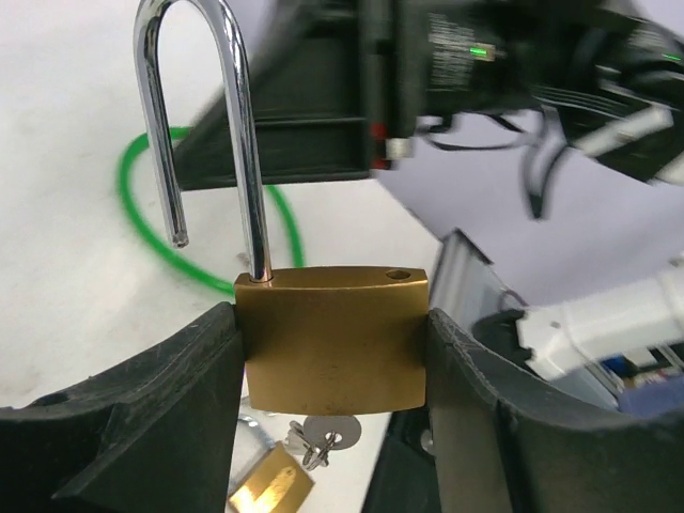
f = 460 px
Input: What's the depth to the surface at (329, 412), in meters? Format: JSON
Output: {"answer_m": 0.133}
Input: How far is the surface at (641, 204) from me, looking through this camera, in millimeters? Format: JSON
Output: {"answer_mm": 656}
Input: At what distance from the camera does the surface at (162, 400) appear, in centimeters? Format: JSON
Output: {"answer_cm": 8.1}
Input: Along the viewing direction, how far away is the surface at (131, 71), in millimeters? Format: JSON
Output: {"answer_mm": 517}
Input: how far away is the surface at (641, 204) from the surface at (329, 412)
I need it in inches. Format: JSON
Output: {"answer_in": 27.2}
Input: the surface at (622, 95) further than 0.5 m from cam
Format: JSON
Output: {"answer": false}
